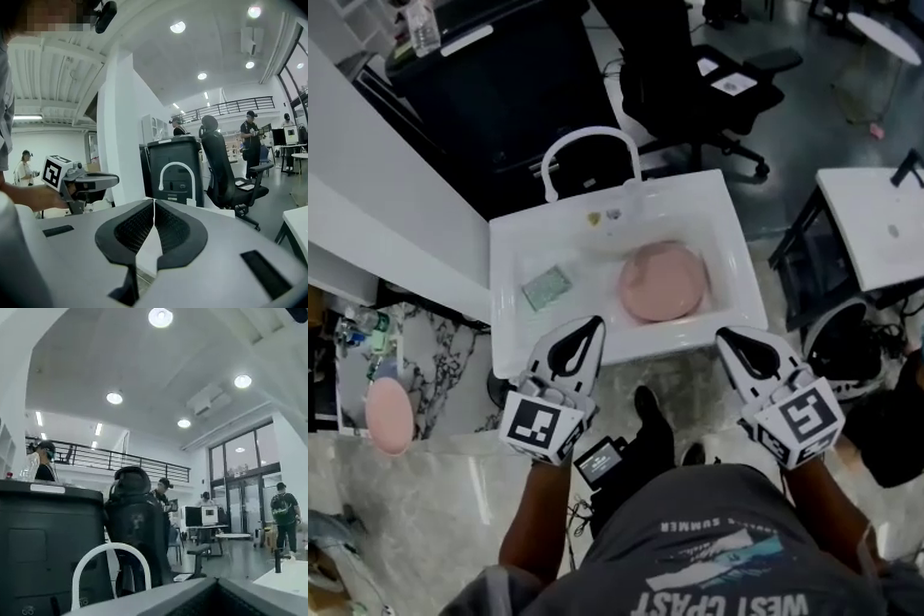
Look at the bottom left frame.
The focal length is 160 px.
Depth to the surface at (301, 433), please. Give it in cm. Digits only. 206.2
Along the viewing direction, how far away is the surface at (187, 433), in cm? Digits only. 712.4
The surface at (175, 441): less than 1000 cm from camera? Yes
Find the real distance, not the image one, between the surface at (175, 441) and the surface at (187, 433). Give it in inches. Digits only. 30.7
